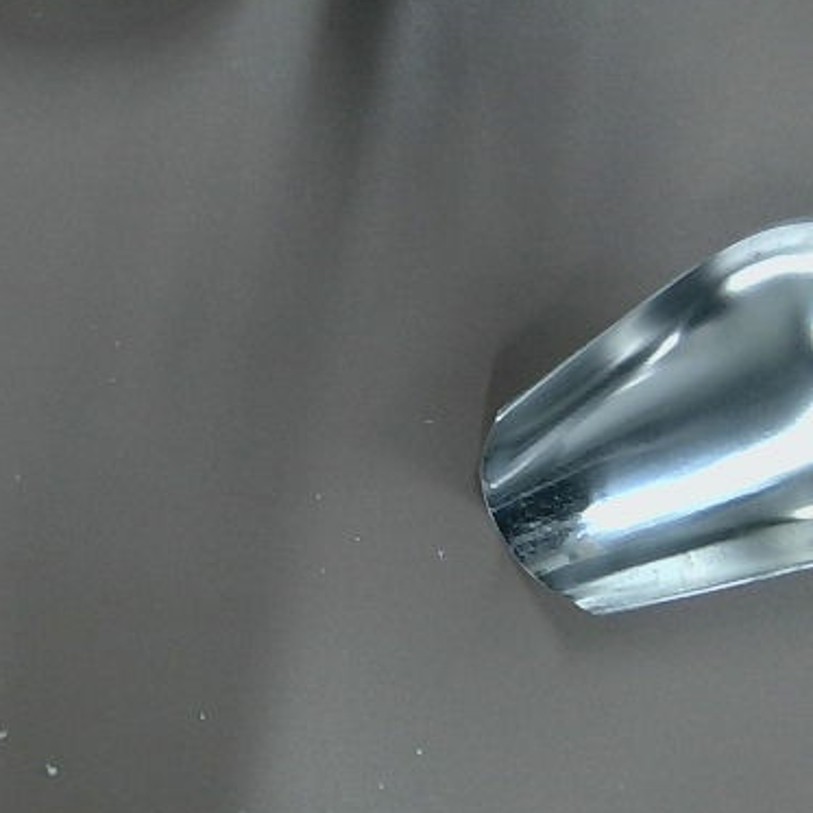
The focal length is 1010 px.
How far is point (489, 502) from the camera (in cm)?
32.3
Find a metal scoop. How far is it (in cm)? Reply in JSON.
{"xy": [755, 417], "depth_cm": 27.1}
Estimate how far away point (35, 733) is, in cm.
32.5
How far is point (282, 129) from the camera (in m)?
0.336
